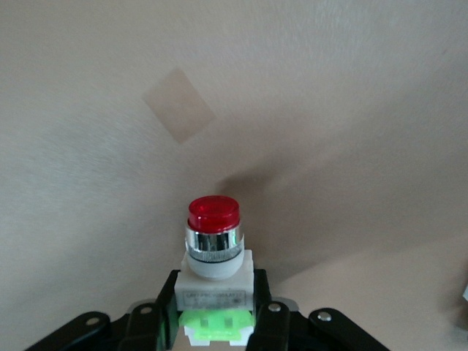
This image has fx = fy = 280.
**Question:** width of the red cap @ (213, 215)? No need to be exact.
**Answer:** Best guess: 2 cm.

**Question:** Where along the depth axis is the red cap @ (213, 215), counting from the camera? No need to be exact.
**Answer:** It's about 13 cm away.

